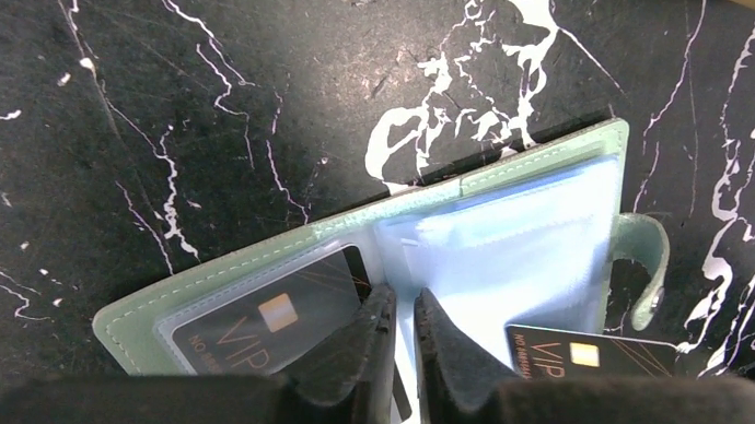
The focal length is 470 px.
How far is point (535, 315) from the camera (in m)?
0.168
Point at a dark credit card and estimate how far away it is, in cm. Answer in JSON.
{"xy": [558, 354], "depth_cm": 16.4}
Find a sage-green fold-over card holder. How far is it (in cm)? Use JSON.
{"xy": [129, 321], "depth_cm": 12.0}
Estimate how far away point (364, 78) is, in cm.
11.3
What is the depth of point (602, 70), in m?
0.138
